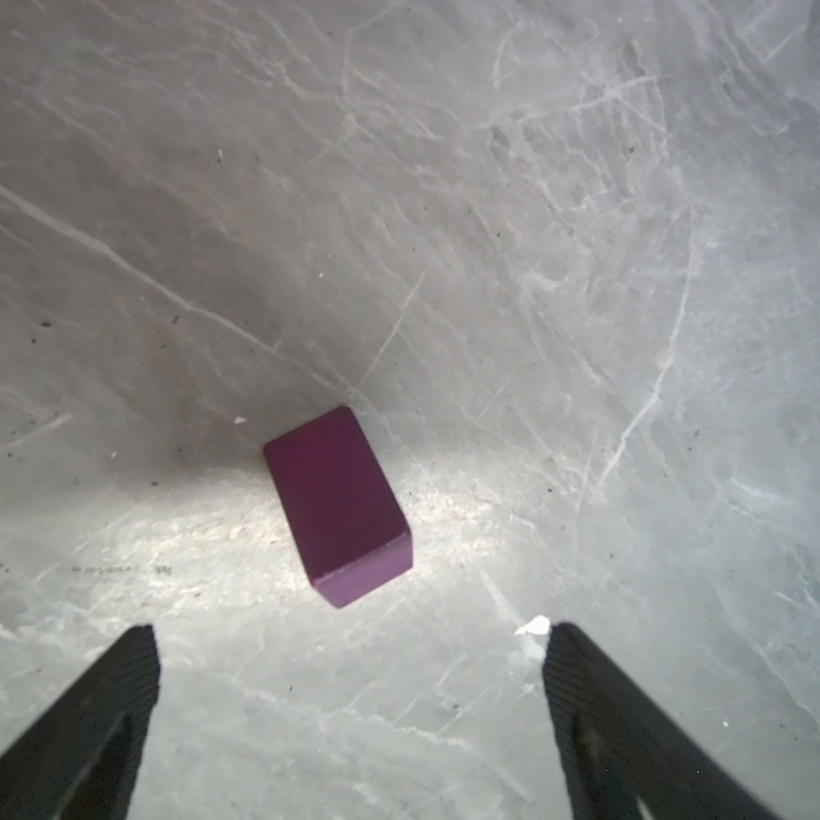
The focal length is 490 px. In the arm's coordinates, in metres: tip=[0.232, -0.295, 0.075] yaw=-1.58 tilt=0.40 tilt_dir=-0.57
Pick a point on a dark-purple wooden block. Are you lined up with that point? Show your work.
Dark-purple wooden block: at (337, 506)
Spot straight below the gripper: (320, 568)
Error right in the picture ≈ 0.007 m
Error up in the picture ≈ 0.012 m
Picture right, in the arm's axes = (cos(yaw), sin(yaw)) = (cos(-1.58), sin(-1.58)) = (-0.009, -1.000)
Picture up, in the arm's axes = (-sin(yaw), cos(yaw)) = (1.000, -0.009)
Move = error right × picture right + error up × picture up = 0.007 × (-0.009, -1.000) + 0.012 × (1.000, -0.009) = (0.012, -0.007) m
Goal = tip + move = (0.232, -0.295) + (0.012, -0.007) = (0.244, -0.302) m
Length of the move = √(0.012² + (-0.007)²) = 0.014 m
Lined up (within 0.02 m)? 0.014 < 0.02, so yes
